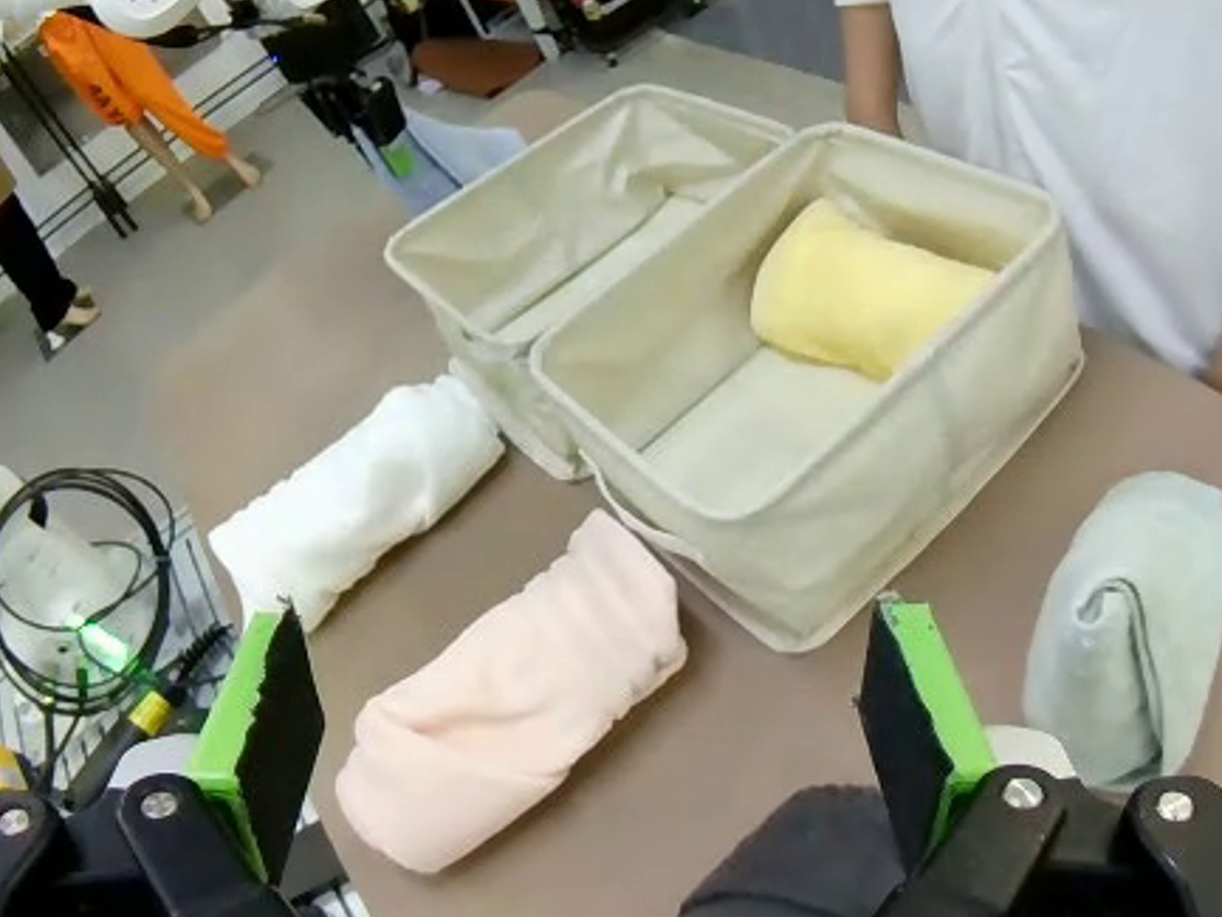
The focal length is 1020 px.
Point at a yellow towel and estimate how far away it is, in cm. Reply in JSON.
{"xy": [853, 297], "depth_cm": 64.2}
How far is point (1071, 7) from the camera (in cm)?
56.4
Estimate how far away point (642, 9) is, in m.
3.335
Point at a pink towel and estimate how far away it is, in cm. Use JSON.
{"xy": [475, 735], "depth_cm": 53.2}
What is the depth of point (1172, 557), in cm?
44.2
